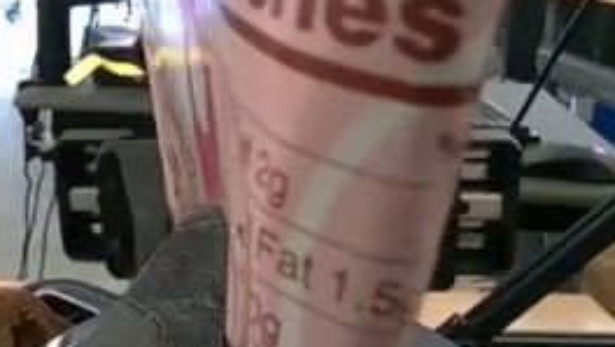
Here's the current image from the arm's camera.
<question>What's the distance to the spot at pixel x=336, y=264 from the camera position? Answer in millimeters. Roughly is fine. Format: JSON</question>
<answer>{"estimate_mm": 56}</answer>
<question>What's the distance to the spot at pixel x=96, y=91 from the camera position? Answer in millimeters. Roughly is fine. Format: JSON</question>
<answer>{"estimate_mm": 913}</answer>
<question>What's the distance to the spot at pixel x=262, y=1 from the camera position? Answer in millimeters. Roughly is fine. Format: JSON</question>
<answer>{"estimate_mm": 55}</answer>
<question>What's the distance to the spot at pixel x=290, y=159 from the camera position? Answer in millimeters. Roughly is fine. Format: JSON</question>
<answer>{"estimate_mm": 56}</answer>
